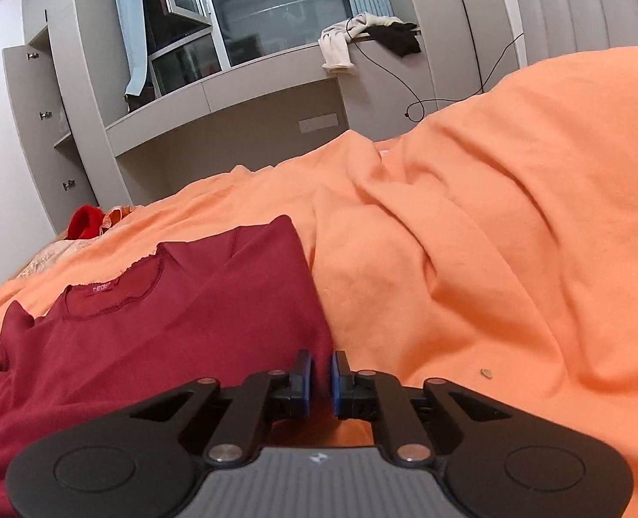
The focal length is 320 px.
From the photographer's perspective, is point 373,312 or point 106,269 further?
point 106,269

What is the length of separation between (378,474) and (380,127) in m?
1.678

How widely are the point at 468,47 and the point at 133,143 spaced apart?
1.959 metres

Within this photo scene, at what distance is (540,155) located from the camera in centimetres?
18.2

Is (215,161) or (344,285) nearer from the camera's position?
(344,285)

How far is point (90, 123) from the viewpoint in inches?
57.86

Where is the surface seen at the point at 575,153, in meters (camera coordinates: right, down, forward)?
(0.192, -0.083, 0.171)

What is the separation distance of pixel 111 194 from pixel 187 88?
83.7 cm

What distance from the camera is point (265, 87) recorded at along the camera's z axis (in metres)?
1.462

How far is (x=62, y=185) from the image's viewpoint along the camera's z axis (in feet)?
5.377

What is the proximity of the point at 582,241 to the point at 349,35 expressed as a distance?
5.277 feet

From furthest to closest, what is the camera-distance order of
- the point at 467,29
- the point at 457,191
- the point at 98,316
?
the point at 467,29, the point at 98,316, the point at 457,191

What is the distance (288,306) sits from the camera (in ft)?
0.567

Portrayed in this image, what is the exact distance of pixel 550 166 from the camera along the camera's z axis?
172mm

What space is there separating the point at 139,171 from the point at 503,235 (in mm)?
2217

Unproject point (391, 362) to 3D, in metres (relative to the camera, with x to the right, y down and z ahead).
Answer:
(0.035, 0.050, 0.147)

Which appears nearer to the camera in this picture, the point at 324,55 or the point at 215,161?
the point at 324,55

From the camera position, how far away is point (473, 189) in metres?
0.195

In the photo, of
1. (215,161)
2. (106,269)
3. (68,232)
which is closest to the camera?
(106,269)

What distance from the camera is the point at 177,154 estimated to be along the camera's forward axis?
214.4cm

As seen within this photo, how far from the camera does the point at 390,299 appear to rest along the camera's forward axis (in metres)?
0.161

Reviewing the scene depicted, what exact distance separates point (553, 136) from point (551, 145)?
1.6 cm

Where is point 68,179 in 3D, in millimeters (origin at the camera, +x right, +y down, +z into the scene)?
(-1764, -595, 1684)
